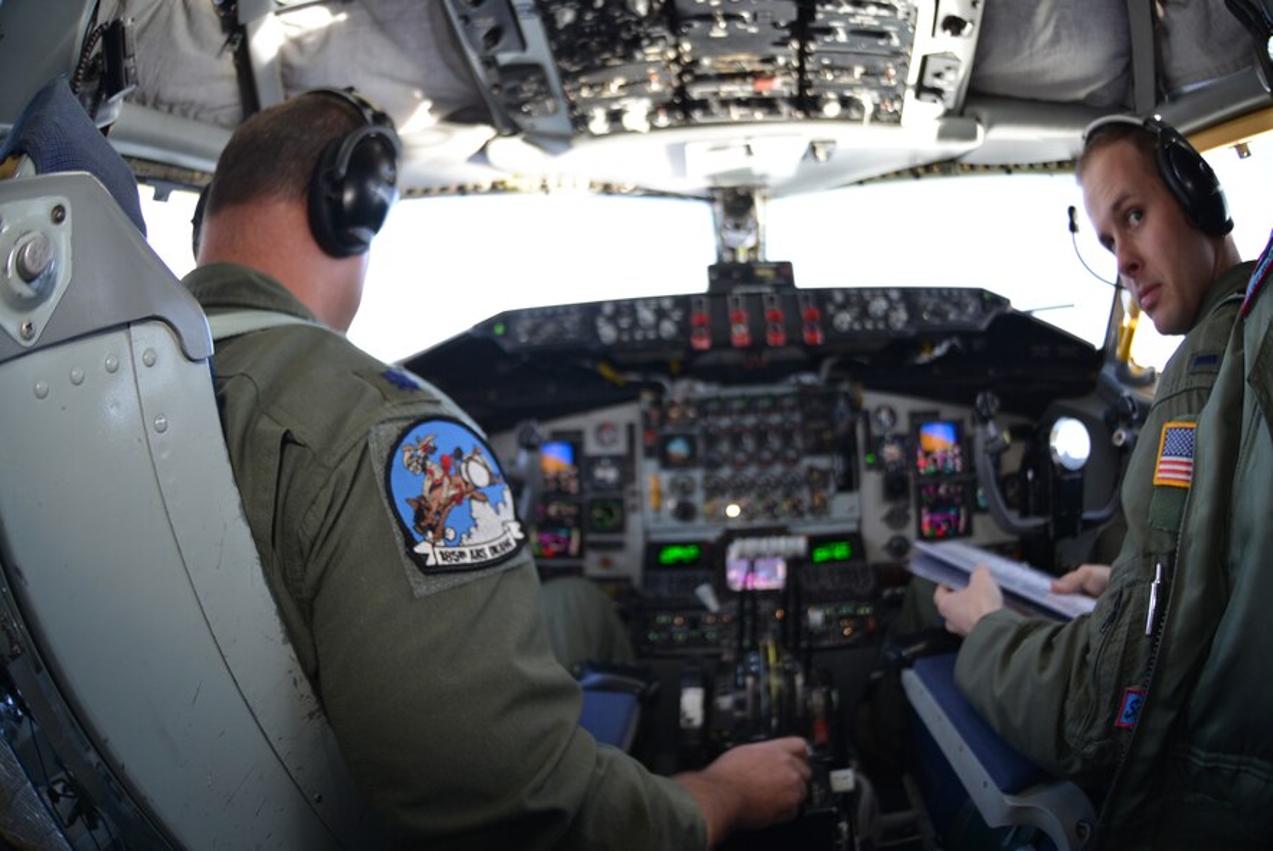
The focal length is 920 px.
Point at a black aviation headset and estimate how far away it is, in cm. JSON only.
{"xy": [346, 182], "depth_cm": 74.1}
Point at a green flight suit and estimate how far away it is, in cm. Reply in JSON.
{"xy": [1106, 644], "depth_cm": 81.2}
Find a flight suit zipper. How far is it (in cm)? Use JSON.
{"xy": [1149, 667], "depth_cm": 77.7}
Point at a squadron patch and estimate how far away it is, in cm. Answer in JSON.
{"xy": [451, 498], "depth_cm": 63.0}
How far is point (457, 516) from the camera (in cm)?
62.9
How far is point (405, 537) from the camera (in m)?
0.601
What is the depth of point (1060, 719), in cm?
85.2
